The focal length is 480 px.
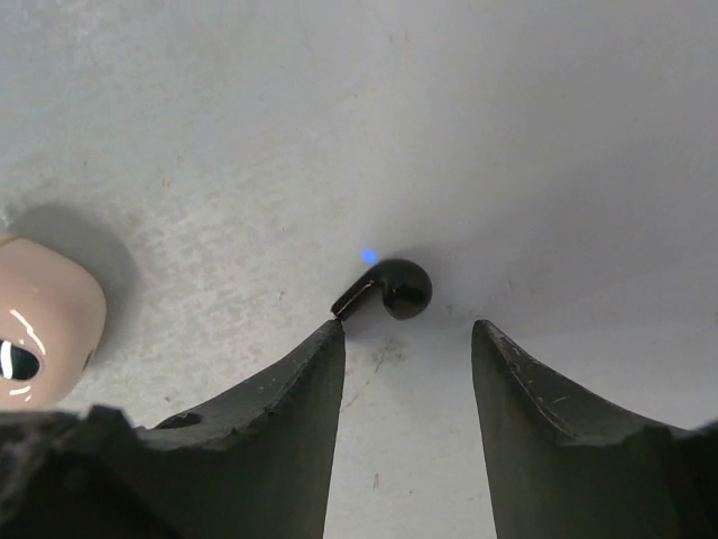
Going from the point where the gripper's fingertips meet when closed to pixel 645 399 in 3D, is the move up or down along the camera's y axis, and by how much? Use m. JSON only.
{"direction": "down", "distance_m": 0.025}

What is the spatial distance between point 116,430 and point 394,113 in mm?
103

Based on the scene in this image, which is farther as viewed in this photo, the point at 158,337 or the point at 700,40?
the point at 158,337

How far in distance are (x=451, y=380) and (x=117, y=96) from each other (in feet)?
0.42

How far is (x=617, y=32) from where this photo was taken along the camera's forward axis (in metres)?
0.11

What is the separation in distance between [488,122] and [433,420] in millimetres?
99

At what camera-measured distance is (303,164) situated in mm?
134

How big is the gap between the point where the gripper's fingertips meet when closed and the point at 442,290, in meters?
0.02

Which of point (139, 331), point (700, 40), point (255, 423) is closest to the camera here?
point (255, 423)

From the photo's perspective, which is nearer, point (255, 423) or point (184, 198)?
point (255, 423)

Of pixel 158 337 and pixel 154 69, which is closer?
pixel 154 69

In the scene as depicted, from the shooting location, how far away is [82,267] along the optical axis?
151 millimetres

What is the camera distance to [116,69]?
0.13 meters

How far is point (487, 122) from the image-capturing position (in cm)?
12.4

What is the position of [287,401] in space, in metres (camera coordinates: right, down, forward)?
(-0.012, 0.023, 0.087)

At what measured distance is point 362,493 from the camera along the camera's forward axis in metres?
0.18

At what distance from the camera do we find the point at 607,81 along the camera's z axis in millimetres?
116

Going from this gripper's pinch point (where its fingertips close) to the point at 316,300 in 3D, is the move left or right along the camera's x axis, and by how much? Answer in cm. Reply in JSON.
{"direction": "left", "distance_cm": 2.7}

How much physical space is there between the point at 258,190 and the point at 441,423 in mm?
97

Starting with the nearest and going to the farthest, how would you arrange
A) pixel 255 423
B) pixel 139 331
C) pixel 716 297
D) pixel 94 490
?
1. pixel 94 490
2. pixel 255 423
3. pixel 716 297
4. pixel 139 331

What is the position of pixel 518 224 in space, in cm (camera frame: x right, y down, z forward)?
(4.5, -1.3, 13.3)

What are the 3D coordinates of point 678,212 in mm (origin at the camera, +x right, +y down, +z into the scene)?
(89, -16, 126)

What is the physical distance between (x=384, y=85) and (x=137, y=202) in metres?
0.08

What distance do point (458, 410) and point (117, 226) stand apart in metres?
0.12

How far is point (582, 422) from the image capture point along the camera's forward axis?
6.8 centimetres

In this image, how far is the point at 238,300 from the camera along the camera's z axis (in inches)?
6.06

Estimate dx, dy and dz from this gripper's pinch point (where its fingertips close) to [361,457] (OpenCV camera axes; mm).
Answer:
(-13, 49, 25)
